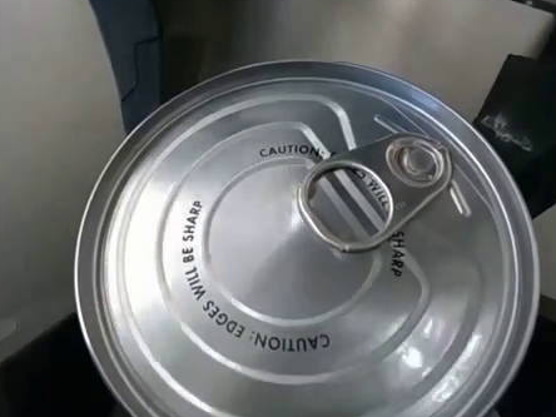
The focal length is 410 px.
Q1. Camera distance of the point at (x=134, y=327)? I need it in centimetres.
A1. Around 7.5 centimetres.

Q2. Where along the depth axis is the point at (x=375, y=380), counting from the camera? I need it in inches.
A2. 2.9 inches from the camera.

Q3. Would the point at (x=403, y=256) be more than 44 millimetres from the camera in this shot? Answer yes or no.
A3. Yes

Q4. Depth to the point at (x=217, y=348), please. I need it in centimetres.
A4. 7.5 centimetres from the camera.

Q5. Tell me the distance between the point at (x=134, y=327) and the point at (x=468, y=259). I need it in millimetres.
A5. Somewhere around 65 millimetres.

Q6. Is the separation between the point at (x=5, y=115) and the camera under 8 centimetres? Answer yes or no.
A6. No

